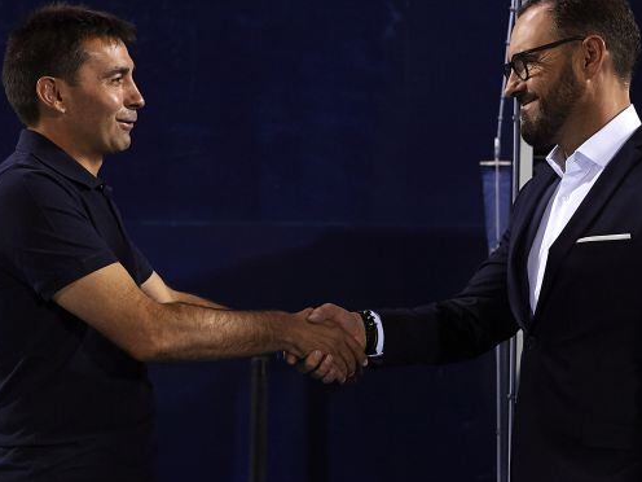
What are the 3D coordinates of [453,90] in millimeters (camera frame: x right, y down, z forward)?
(742, -843, 5388)

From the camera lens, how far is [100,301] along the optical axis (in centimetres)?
219

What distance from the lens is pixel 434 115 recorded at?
17.7ft

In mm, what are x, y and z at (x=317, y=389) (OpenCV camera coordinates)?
(-17, 831, 5426)

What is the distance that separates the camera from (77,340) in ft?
7.32

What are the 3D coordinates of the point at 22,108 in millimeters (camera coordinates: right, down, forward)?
(-769, -342, 2538)

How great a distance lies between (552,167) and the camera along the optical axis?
215cm

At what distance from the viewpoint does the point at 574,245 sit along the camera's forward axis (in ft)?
5.94

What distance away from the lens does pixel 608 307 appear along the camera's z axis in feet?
5.74

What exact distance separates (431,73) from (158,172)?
1.64 meters

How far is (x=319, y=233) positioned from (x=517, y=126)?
281cm

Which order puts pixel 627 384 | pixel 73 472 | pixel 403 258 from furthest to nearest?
pixel 403 258 → pixel 73 472 → pixel 627 384

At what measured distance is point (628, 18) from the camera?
6.55ft

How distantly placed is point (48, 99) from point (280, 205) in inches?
117

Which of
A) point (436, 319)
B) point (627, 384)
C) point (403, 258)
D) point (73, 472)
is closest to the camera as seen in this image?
point (627, 384)

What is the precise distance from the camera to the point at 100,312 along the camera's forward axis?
7.19 feet

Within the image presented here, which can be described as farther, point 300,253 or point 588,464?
point 300,253

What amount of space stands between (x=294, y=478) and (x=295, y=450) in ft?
0.53

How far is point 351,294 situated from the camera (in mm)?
5418

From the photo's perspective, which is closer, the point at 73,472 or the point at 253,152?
the point at 73,472

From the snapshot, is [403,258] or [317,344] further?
[403,258]

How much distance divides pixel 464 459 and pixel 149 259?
209cm

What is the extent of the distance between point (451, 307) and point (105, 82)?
1102mm
